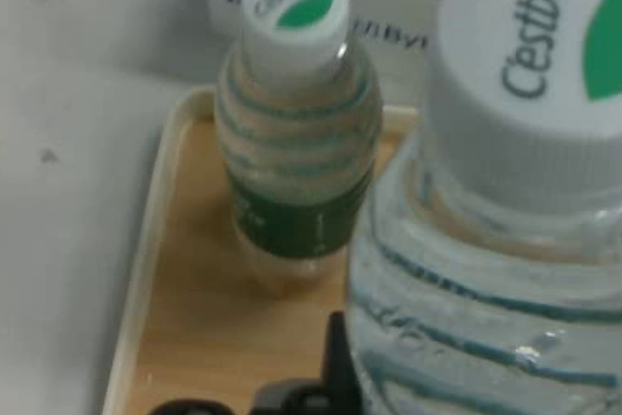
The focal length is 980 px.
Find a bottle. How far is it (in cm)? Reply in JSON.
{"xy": [296, 93], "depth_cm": 30.5}
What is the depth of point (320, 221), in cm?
37.7
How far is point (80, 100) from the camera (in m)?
0.495
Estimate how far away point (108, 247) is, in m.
0.466
